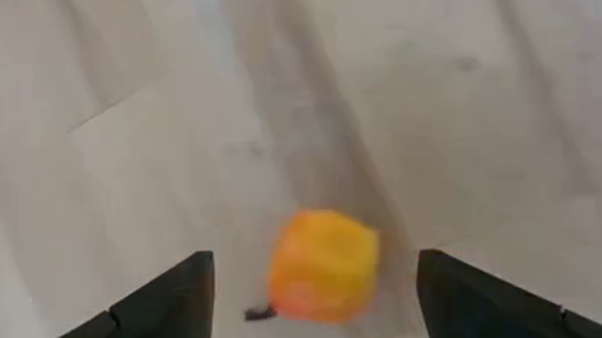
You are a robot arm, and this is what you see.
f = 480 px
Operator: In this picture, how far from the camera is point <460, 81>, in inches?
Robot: 4.9in.
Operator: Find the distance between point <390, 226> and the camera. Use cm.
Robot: I'd say 13.3cm.
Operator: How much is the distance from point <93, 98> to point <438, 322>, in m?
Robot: roughly 0.127m
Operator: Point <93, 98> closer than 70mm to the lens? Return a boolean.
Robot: False
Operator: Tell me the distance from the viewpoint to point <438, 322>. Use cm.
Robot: The depth is 9.6cm.
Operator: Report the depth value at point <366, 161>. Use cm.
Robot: 13.3cm or so.
